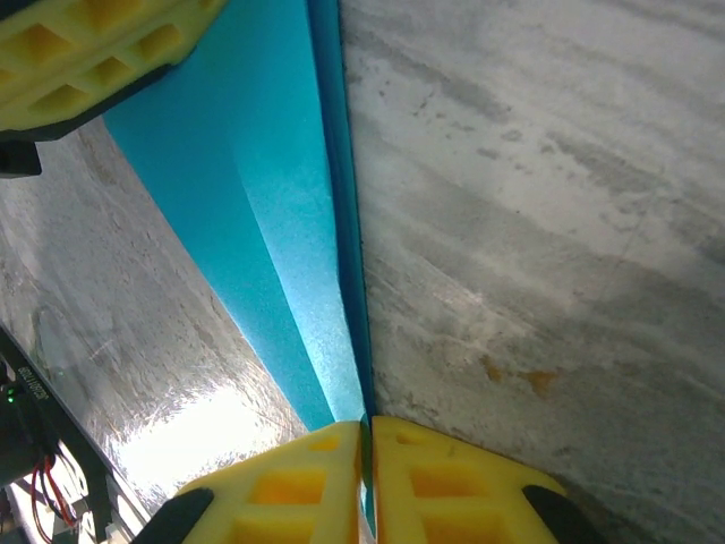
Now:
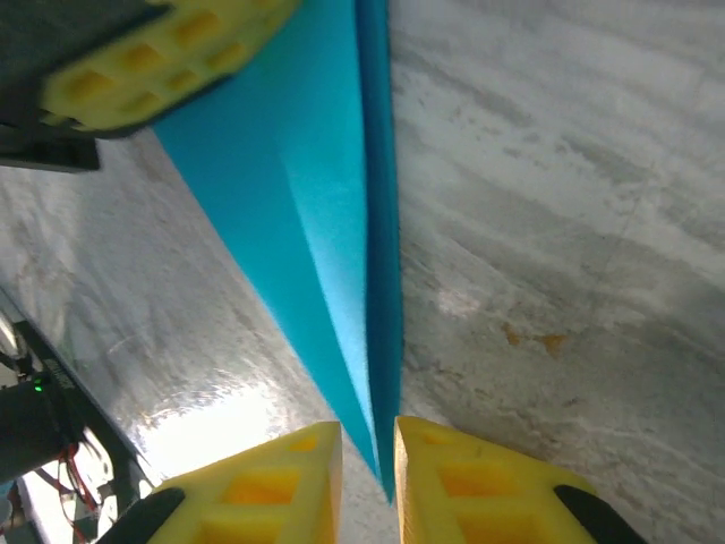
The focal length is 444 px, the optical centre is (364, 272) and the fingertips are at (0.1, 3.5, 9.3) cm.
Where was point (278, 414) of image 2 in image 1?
[246, 438]
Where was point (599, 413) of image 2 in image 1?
[596, 466]
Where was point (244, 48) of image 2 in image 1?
[181, 32]
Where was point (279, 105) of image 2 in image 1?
[225, 99]
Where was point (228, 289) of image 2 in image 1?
[187, 303]
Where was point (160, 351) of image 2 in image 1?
[126, 366]
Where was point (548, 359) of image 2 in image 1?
[535, 400]
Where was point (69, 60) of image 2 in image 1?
out of view
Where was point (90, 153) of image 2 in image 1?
[29, 156]
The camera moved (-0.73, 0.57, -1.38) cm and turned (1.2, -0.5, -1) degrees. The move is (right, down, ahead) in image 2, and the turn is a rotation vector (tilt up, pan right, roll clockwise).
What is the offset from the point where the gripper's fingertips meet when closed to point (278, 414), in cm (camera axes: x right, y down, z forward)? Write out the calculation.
Match in image 1: (246, 438)
Lens distortion: small
Without the rotation = (246, 438) rotated by (-1.2, 0.5, 1) degrees = (246, 446)
Shift in x = 246 - 278 = -32 px
Pixels from centre = 246 - 364 = -118 px
Depth = (focal length · move right - pixels from centre · move ahead) / shift = (444 · (-0.73) - (-118) · (-1.38)) / (-32) = (-324.12 - 162.84) / (-32) = -486.96 / (-32) = 15.2 cm
Right of the camera = (x - centre x) · depth / focal length = (278 - 364) · 15.2 / 444 = -2.9 cm
Down from the camera = (y - centre y) · depth / focal length = (414 - 272) · 15.2 / 444 = 4.9 cm
From the fingertips = (right, down, depth) - fingertips = (-2.9, 4.9, 15.2) - (0.1, 3.5, 9.3) = (-3.0, 1.4, 5.9) cm
Between the fingers? no
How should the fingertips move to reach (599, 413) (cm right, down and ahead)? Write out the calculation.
Match in image 1: (596, 466)
Lens distortion: small
Without the rotation = (596, 466) rotated by (-1.2, 0.5, 1) degrees = (600, 482)
Shift in y = 482 - 413 = 69 px
Pixels from centre = 482 - 272 = 210 px
Depth = (focal length · move down - pixels from centre · move ahead) / shift = (444 · 0.57 - 210 · (-1.38)) / 69 = (253.08 - (-289.8)) / 69 = 542.88 / 69 = 7.9 cm
Right of the camera = (x - centre x) · depth / focal length = (599 - 364) · 7.9 / 444 = 4.2 cm
Down from the camera = (y - centre y) · depth / focal length = (413 - 272) · 7.9 / 444 = 2.5 cm
From the fingertips = (right, down, depth) - fingertips = (4.2, 2.5, 7.9) - (0.1, 3.5, 9.3) = (4.1, -1.0, -1.4) cm
Between the fingers? maybe
